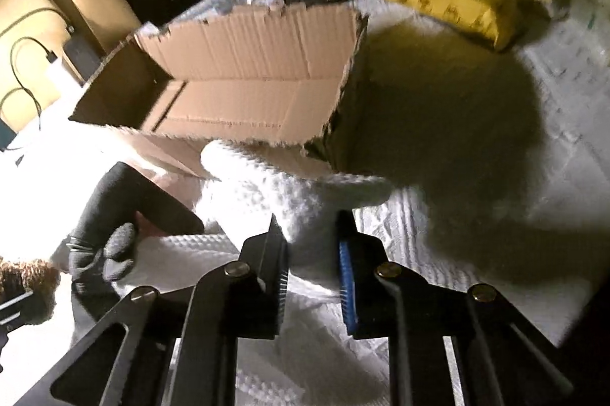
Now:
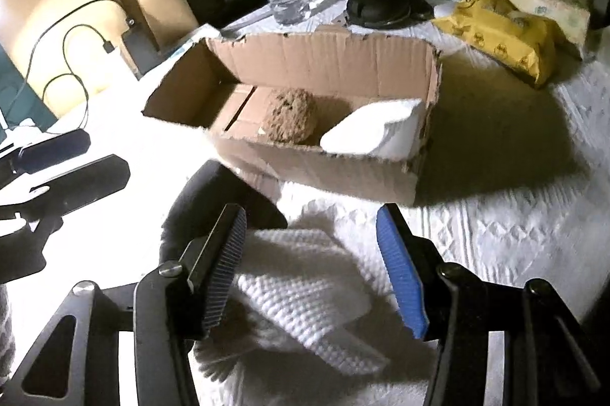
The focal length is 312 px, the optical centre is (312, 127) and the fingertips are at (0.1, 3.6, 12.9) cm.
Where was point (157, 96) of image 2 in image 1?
[87, 101]
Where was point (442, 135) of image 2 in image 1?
[386, 113]
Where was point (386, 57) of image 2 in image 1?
[310, 31]
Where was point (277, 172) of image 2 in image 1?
[192, 170]
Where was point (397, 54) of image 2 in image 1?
[321, 26]
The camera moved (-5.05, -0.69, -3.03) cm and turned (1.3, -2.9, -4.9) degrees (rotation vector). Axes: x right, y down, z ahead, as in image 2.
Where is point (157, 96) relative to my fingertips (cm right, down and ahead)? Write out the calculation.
In image 1: (87, 101)
Lens distortion: too large to triangulate
Estimated depth ≈ 29.6 cm
Right of the camera ≈ -16.2 cm
Down from the camera ≈ -3.3 cm
From the fingertips = (right, down, depth) − fingertips = (-16.2, -3.3, 29.6) − (0.1, 3.6, 12.9) = (-16.3, -6.9, 16.7) cm
If I closed now, would that point be between the fingertips? no
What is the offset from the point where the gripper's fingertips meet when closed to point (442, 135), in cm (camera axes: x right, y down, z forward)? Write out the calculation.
In image 1: (386, 113)
Lens distortion: too large to triangulate
Estimated depth ≈ 26.0 cm
Right of the camera ≈ 11.6 cm
Down from the camera ≈ 0.7 cm
From the fingertips = (right, down, depth) − fingertips = (11.6, 0.7, 26.0) − (0.1, 3.6, 12.9) = (11.5, -2.9, 13.1) cm
If I closed now, would that point be between the fingertips? no
